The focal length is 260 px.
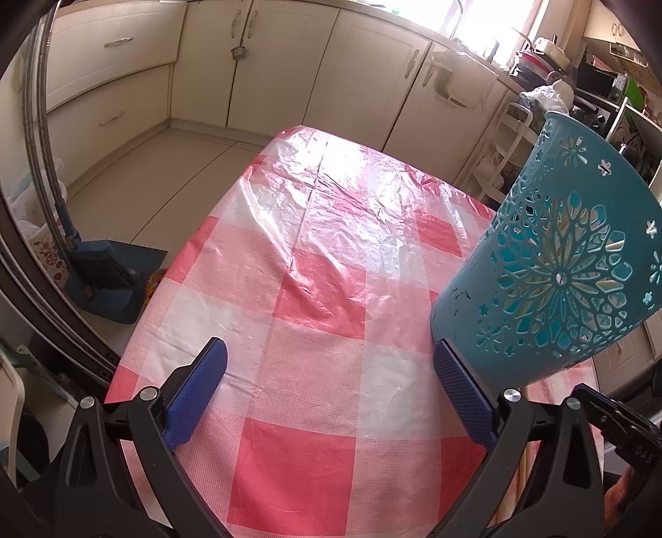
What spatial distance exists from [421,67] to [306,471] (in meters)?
1.114

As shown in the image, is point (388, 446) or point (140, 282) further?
point (140, 282)

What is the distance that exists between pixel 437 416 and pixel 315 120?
111.9 centimetres

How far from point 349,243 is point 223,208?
98mm

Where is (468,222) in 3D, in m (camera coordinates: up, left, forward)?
(0.060, -0.180, 0.290)

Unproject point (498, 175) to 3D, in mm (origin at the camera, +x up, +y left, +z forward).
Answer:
(351, -638, 758)

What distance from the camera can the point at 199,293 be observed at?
128mm

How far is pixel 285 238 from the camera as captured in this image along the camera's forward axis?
6.87 inches

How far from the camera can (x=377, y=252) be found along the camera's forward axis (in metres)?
0.198

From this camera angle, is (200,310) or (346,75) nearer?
(200,310)

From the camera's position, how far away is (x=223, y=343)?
108 mm

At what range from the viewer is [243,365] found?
113 mm

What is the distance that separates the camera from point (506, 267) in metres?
0.105

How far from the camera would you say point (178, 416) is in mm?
62

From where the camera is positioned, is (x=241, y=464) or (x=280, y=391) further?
(x=280, y=391)

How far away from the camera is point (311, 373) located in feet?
0.401

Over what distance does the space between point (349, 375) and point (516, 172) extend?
1.171m
